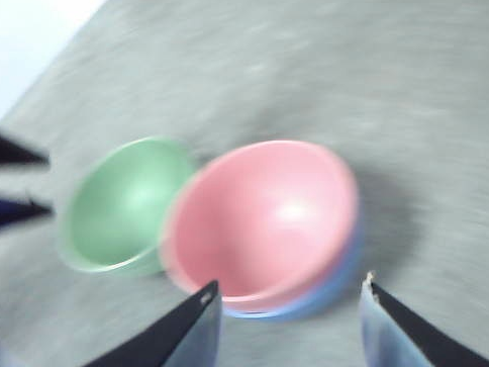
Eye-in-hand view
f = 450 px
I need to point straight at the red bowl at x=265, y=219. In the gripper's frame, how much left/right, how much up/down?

Left 24 millimetres and down 91 millimetres.

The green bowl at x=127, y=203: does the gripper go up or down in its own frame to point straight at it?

Down.

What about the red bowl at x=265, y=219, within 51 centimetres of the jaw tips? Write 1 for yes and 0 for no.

1

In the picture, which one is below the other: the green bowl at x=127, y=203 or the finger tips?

The finger tips.

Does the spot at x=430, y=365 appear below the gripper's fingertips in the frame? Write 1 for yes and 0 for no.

1.

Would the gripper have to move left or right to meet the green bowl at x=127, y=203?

Left.

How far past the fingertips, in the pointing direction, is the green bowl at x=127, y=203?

352 millimetres.

